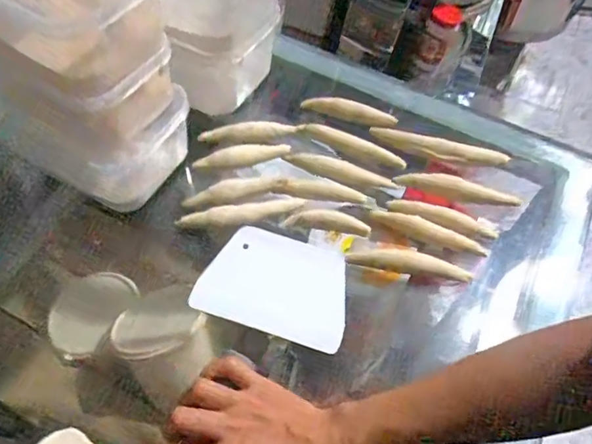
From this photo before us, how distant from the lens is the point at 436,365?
120.2cm

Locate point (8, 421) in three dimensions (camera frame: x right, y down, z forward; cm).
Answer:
(-48.7, 33.8, 89.2)

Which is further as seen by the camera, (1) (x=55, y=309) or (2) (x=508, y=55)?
(2) (x=508, y=55)

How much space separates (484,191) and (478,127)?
4.43 inches

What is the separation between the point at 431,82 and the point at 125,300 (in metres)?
0.753

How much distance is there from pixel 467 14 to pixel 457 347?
2.297 ft

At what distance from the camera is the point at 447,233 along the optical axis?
581mm

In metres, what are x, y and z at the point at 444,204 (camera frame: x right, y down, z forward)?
(0.170, -0.020, 0.604)

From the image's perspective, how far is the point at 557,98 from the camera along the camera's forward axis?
192.0cm

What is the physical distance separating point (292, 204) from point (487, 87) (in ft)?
4.523

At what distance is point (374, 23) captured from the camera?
1.129 meters

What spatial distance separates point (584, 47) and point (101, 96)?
2.051m

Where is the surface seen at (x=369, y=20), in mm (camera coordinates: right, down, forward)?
(156, -429, 1122)

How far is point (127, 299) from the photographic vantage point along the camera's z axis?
1061 millimetres

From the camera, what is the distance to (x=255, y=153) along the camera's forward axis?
61.0cm

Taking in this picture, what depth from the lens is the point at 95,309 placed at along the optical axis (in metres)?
1.044

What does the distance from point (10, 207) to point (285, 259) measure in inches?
26.11

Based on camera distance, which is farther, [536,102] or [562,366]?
[536,102]

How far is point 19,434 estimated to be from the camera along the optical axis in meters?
0.895

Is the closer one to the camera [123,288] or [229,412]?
[229,412]

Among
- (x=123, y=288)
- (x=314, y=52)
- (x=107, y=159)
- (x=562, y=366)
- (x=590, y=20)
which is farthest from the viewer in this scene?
(x=590, y=20)

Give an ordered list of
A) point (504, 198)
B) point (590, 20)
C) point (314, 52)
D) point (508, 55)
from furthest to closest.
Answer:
point (590, 20) → point (508, 55) → point (314, 52) → point (504, 198)

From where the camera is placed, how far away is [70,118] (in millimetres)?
461
